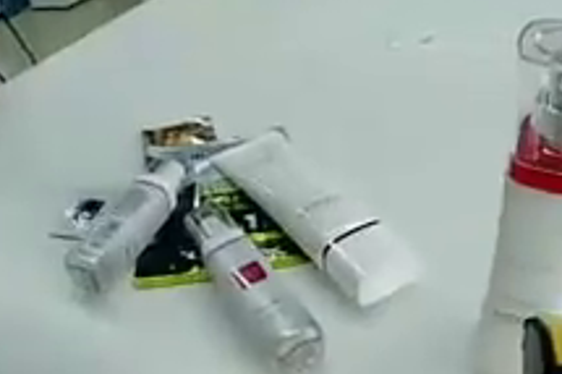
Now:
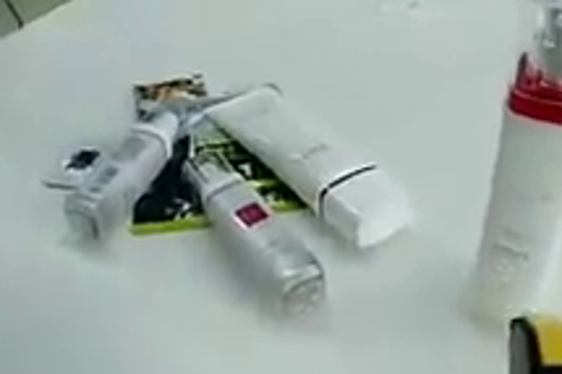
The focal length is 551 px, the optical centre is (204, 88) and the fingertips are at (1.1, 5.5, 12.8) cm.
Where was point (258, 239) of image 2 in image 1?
[259, 297]
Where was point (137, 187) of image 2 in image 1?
[139, 240]
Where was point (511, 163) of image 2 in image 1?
[513, 232]
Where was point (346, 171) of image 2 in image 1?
[349, 226]
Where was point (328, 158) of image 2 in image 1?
[331, 212]
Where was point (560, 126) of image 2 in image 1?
out of view
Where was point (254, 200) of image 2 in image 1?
[255, 257]
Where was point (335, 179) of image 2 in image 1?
[338, 234]
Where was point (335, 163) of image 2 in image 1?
[339, 217]
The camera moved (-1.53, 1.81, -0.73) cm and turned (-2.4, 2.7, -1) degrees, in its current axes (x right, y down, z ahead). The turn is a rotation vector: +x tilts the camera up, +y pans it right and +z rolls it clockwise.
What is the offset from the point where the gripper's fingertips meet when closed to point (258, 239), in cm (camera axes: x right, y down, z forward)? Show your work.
Same point in image 1: (259, 297)
Lens distortion: too large to triangulate
Depth ≈ 27.1 cm
Right of the camera ≈ 2.7 cm
Down from the camera ≈ 7.7 cm
Offset = (right, down, depth) − fingertips = (2.7, 7.7, 27.1) − (1.1, 5.5, 12.8) = (1.6, 2.2, 14.3) cm
Would the fingertips close on that exact spot? no
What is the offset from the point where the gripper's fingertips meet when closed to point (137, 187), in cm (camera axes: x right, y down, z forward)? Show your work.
Same point in image 1: (139, 240)
Lens distortion: too large to triangulate
Depth ≈ 34.7 cm
Right of the camera = (x − centre x) × depth / focal length = (137 − 204) × 34.7 / 551 = -4.2 cm
Down from the camera = (y − centre y) × depth / focal length = (187 − 88) × 34.7 / 551 = 6.2 cm
Offset = (right, down, depth) − fingertips = (-4.2, 6.2, 34.7) − (1.1, 5.5, 12.8) = (-5.3, 0.7, 21.9) cm
Would the fingertips close on that exact spot? no
